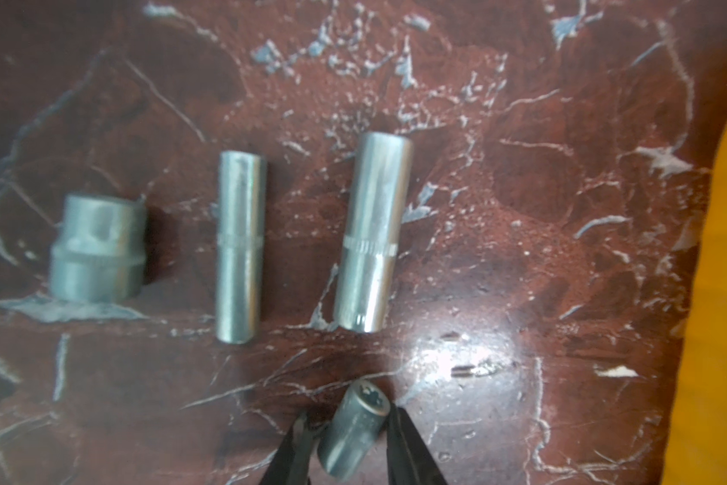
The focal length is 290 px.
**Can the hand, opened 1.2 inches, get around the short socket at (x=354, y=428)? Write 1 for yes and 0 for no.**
1

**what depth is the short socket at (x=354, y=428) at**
About 3.4 inches.

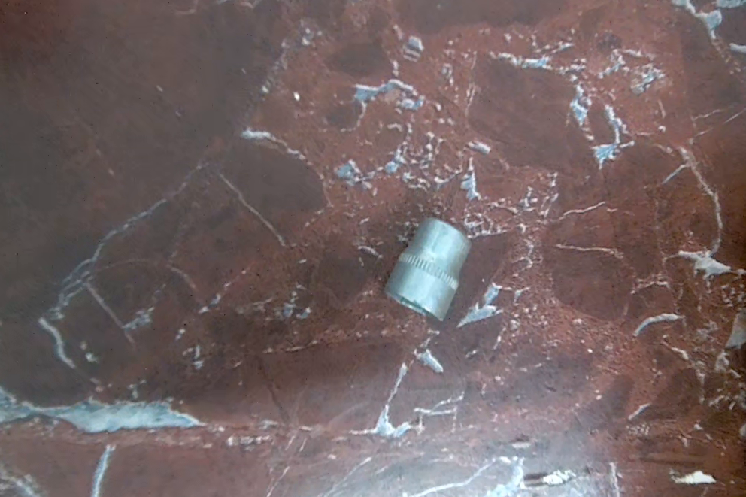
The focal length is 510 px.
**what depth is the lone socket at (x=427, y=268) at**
About 5.3 inches.

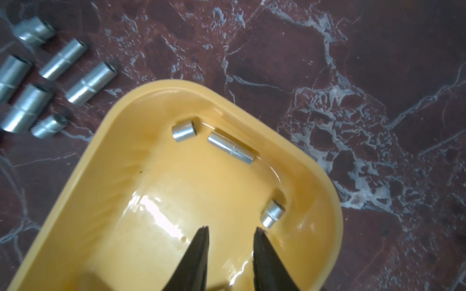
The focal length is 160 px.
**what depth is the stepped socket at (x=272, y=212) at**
About 5.9 inches.

